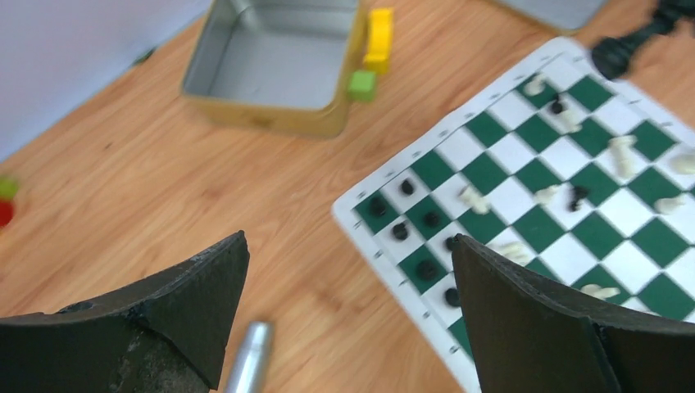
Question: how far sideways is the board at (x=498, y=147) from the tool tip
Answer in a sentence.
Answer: The side offset from the fingertips to the board at (x=498, y=147) works out to 153 millimeters right.

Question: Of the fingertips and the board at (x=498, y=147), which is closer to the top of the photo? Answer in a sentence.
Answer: The board at (x=498, y=147) is closer to the top edge than the fingertips.

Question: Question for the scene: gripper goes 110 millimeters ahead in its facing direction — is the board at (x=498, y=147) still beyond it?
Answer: yes

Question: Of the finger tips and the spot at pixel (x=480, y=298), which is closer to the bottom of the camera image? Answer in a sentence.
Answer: The spot at pixel (x=480, y=298) is closer to the bottom edge than the finger tips.

